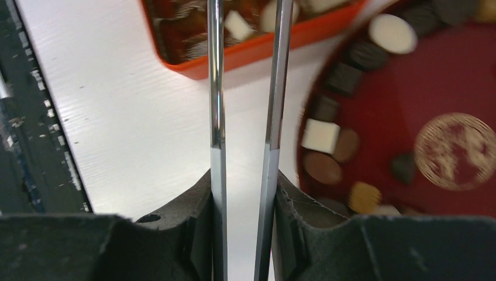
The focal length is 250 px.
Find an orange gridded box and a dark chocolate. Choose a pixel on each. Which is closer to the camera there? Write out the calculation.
Orange gridded box: pixel (314, 29), depth: about 20.6 cm
Dark chocolate: pixel (341, 82), depth: about 23.0 cm
Compare the depths: 20.6 < 23.0
Answer: orange gridded box
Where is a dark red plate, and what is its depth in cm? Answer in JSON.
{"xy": [420, 108], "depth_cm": 23.6}
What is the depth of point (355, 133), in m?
0.244
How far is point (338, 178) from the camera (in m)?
0.235
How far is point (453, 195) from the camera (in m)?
0.239
